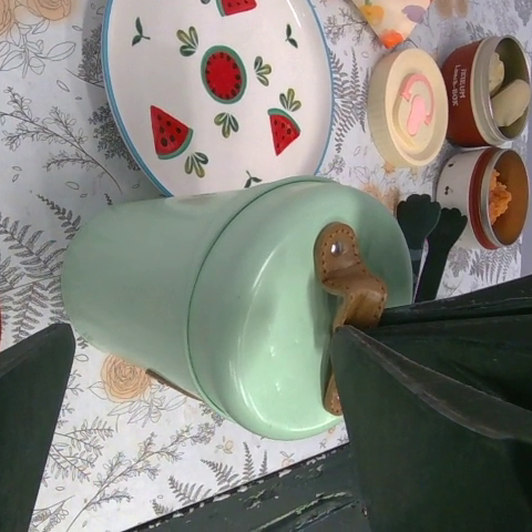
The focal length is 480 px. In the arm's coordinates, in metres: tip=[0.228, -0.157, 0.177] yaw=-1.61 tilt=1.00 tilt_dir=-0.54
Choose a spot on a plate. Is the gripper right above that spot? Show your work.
Plate: pixel (218, 67)
Spot straight below the gripper: (36, 291)
Gap right in the image ≈ 0.126 m
Gap up in the image ≈ 0.157 m
Image right, in the arm's axes = (cos(yaw), sin(yaw)) = (cos(-1.61), sin(-1.61)) = (-0.039, -0.999)
Image up, in the arm's axes = (-sin(yaw), cos(yaw)) = (0.999, -0.039)
Move = gap right * image right + gap up * image up = 0.126 * (-0.039, -0.999) + 0.157 * (0.999, -0.039) = (0.152, -0.132) m
New position = tip + move = (0.228, -0.157) + (0.152, -0.132) = (0.380, -0.289) m
Distance to move = sqrt(0.152^2 + (-0.132)^2) = 0.201 m
Lined up (within 0.02 m)? 0.201 >= 0.02, so no
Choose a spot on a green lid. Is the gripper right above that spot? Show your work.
Green lid: pixel (261, 315)
Spot straight below the gripper: (36, 291)
Gap right in the image ≈ 0.026 m
Gap up in the image ≈ 0.002 m
Image right, in the arm's axes = (cos(yaw), sin(yaw)) = (cos(-1.61), sin(-1.61)) = (-0.039, -0.999)
Image up, in the arm's axes = (-sin(yaw), cos(yaw)) = (0.999, -0.039)
Move = gap right * image right + gap up * image up = 0.026 * (-0.039, -0.999) + 0.002 * (0.999, -0.039) = (0.001, -0.026) m
New position = tip + move = (0.228, -0.157) + (0.001, -0.026) = (0.229, -0.183) m
Distance to move = sqrt(0.001^2 + (-0.026)^2) = 0.026 m
Lined up (within 0.02 m)? 0.026 >= 0.02, so no
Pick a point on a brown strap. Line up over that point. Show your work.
Brown strap: pixel (349, 282)
Spot straight below the gripper: (36, 291)
Gap right in the image ≈ 0.054 m
Gap up in the image ≈ 0.014 m
Image right, in the arm's axes = (cos(yaw), sin(yaw)) = (cos(-1.61), sin(-1.61)) = (-0.039, -0.999)
Image up, in the arm's axes = (-sin(yaw), cos(yaw)) = (0.999, -0.039)
Move = gap right * image right + gap up * image up = 0.054 * (-0.039, -0.999) + 0.014 * (0.999, -0.039) = (0.012, -0.054) m
New position = tip + move = (0.228, -0.157) + (0.012, -0.054) = (0.240, -0.211) m
Distance to move = sqrt(0.012^2 + (-0.054)^2) = 0.055 m
Lined up already (within 0.02 m)? 0.055 >= 0.02, so no
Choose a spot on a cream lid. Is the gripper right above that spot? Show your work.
Cream lid: pixel (408, 108)
Spot straight below the gripper: (36, 291)
Gap right in the image ≈ 0.353 m
Gap up in the image ≈ 0.166 m
Image right, in the arm's axes = (cos(yaw), sin(yaw)) = (cos(-1.61), sin(-1.61)) = (-0.039, -0.999)
Image up, in the arm's axes = (-sin(yaw), cos(yaw)) = (0.999, -0.039)
Move = gap right * image right + gap up * image up = 0.353 * (-0.039, -0.999) + 0.166 * (0.999, -0.039) = (0.152, -0.359) m
New position = tip + move = (0.228, -0.157) + (0.152, -0.359) = (0.380, -0.516) m
Distance to move = sqrt(0.152^2 + (-0.359)^2) = 0.390 m
Lined up (within 0.02 m)? 0.390 >= 0.02, so no
